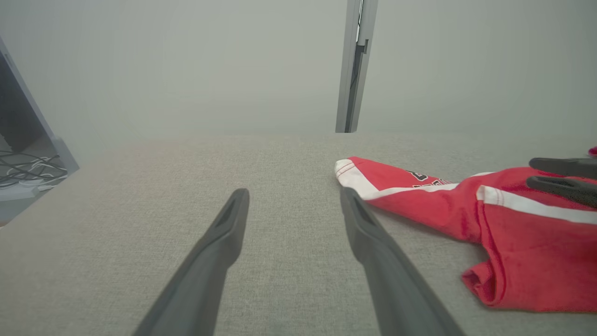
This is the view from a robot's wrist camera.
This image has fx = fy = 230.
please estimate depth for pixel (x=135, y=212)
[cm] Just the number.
25.7
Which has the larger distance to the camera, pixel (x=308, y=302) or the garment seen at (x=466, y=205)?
garment seen at (x=466, y=205)
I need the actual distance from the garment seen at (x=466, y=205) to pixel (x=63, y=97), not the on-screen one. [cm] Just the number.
104.0
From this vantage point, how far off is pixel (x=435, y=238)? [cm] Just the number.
21.8
